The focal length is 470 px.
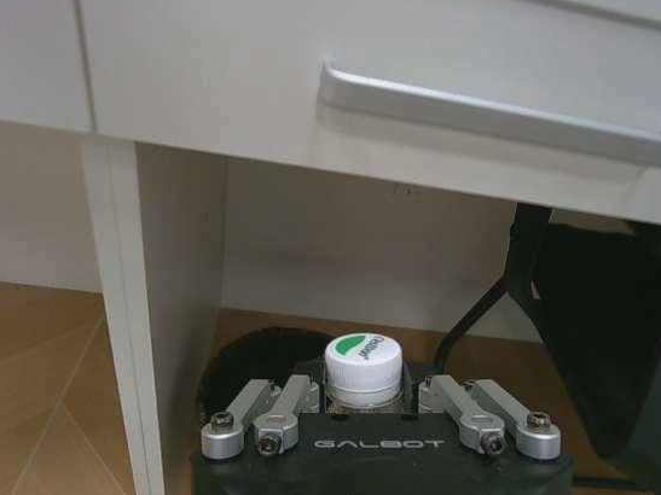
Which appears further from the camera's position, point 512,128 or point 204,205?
point 204,205

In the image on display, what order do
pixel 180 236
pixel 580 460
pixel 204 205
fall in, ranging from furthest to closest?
pixel 580 460 > pixel 204 205 > pixel 180 236

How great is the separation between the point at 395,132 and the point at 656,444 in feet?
1.157

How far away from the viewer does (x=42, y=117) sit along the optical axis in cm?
27.6

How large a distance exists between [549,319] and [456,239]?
0.377 m

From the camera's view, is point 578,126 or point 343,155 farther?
point 343,155

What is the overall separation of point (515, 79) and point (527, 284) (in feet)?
1.256

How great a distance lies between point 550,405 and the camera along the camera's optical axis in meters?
0.950

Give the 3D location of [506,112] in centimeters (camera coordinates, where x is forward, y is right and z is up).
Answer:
(24.9, 9.3, 7.1)

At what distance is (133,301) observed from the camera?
1.272 ft

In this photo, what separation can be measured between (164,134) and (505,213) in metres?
0.740

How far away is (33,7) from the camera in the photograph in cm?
24.1

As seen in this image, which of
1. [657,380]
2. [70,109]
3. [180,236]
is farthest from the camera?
[180,236]

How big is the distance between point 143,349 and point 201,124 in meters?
0.237

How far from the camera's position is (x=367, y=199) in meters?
0.862

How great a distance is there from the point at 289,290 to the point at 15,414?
515 millimetres

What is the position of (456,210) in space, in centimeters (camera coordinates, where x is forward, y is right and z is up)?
(88.2, 23.6, 6.8)

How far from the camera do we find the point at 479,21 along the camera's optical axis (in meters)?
0.241

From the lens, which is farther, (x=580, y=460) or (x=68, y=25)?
(x=580, y=460)

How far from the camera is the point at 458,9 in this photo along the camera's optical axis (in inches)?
9.35

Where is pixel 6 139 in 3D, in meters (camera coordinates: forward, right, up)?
(0.779, -0.525, 0.175)

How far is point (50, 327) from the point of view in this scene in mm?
881

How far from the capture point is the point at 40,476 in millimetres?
681
